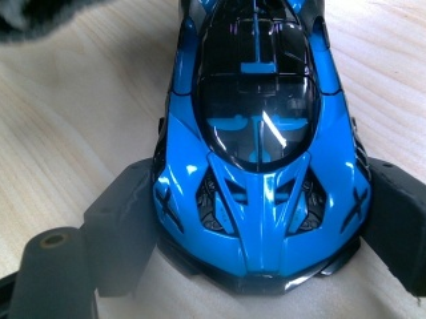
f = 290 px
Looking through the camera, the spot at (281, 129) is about 76 mm away.
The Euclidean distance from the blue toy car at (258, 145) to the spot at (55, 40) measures 145 mm.
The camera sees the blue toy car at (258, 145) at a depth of 75 mm.
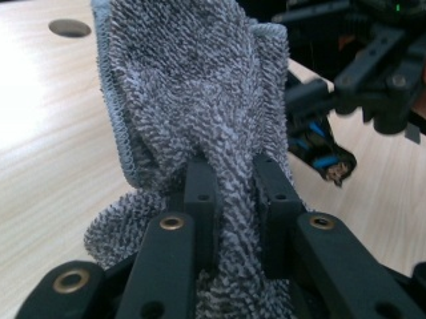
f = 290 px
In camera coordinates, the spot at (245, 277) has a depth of 80 mm.
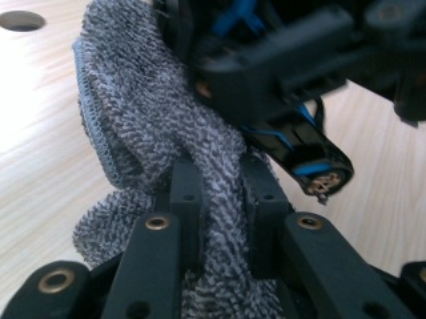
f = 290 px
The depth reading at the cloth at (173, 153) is 97 mm.
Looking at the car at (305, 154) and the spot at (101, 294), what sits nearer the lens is the spot at (101, 294).
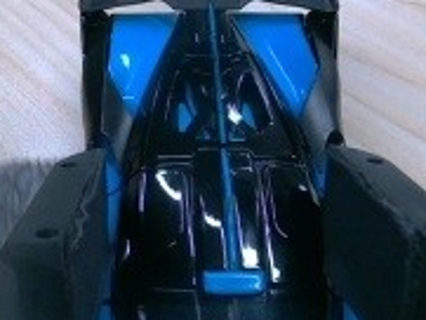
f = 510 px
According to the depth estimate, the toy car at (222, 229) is 88 mm from the camera.
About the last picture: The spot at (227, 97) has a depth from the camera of 104 mm.
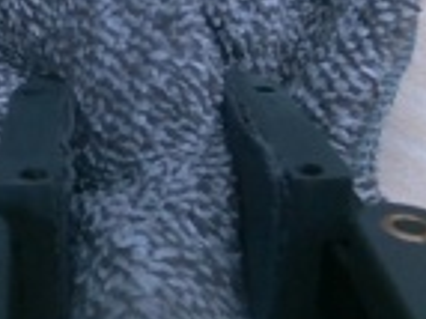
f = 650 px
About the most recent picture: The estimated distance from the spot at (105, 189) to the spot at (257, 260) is 22 mm.
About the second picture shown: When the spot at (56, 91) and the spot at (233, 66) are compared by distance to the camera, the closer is the spot at (233, 66).
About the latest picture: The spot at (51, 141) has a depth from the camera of 76 mm.
